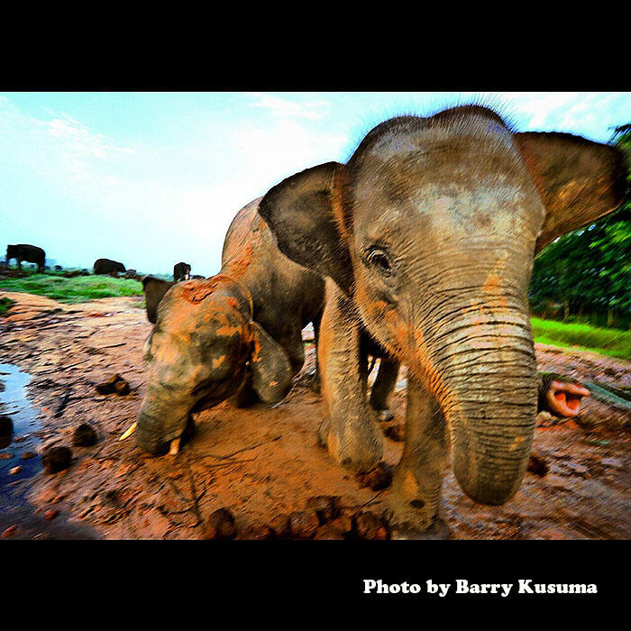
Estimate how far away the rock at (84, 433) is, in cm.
314.8
